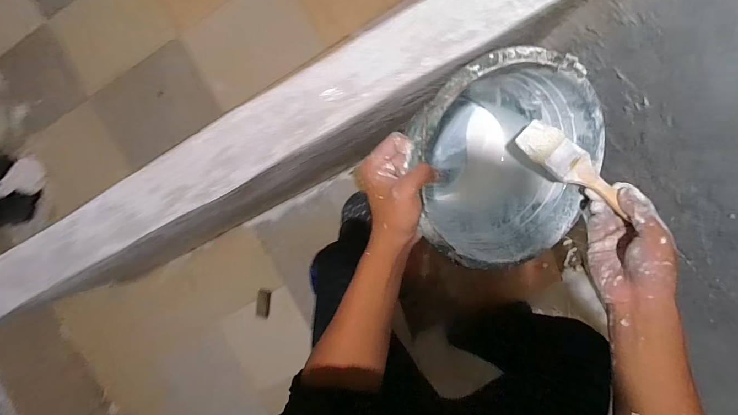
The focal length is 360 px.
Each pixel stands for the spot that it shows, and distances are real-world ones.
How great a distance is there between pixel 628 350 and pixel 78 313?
4.859 ft

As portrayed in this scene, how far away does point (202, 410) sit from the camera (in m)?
1.39

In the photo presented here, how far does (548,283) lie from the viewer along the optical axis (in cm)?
108.7

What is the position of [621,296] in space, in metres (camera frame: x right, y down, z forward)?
(0.278, 0.097, 0.401)

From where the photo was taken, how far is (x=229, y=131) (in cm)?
53.5

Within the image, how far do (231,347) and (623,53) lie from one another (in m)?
1.46

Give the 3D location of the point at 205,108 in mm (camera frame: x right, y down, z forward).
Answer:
(-640, -387, 1370)

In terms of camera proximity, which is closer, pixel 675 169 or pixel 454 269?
pixel 675 169

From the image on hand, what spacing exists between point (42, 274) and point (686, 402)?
99.3cm

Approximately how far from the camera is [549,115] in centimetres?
47.6

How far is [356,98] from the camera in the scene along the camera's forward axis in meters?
0.52

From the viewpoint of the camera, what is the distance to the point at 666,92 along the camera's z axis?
48.6 centimetres

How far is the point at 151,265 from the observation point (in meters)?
1.22

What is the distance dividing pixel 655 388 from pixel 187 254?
1236 mm

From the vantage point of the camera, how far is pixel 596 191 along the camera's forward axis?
1.386ft

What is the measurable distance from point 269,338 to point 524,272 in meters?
0.89

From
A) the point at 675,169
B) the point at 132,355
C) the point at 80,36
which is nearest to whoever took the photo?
the point at 675,169

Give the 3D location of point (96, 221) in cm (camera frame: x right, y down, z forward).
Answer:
(-46.8, 2.4, 60.0)

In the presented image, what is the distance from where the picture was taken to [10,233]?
4.285 ft

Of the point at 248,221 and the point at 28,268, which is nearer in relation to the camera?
the point at 28,268

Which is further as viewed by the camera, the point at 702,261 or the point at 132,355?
the point at 132,355

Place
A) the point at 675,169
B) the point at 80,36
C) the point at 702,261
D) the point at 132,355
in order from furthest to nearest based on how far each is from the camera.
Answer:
the point at 132,355
the point at 80,36
the point at 702,261
the point at 675,169

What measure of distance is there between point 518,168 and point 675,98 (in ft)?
0.68
